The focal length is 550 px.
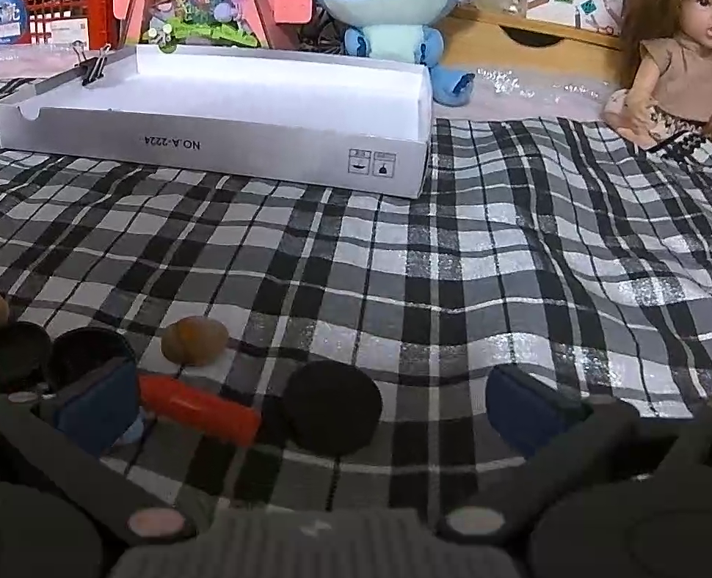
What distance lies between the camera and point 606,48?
0.540 metres

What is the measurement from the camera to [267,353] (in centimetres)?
20.3

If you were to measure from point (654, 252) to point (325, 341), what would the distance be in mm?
211

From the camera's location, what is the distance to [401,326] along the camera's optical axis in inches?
8.89

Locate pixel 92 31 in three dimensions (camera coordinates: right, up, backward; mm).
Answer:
(-329, 320, -574)

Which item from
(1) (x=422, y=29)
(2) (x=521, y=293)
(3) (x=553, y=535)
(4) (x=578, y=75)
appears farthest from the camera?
(4) (x=578, y=75)

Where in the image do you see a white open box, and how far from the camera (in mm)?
[215, 147], 310 mm

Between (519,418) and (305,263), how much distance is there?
0.519 ft

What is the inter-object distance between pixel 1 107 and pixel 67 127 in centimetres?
6.2

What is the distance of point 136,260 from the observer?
0.239 m

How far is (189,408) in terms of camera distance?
0.167m

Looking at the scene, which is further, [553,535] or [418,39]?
[418,39]

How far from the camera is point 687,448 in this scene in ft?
0.229

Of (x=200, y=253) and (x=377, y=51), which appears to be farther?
(x=377, y=51)

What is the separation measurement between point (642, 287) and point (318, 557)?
0.256m

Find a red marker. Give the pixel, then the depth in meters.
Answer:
[200,413], 0.167 meters

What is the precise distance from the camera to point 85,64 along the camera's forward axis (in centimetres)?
42.1

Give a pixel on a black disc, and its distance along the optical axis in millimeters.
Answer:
(331,405), 179 millimeters

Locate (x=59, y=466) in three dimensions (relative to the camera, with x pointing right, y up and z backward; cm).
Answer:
(-4.0, -2.5, -6.5)

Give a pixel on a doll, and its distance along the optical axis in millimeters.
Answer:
[691,59], 446 millimeters

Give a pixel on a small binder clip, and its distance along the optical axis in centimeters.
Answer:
[94,67], 42.3 centimeters

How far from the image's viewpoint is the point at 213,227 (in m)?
0.270
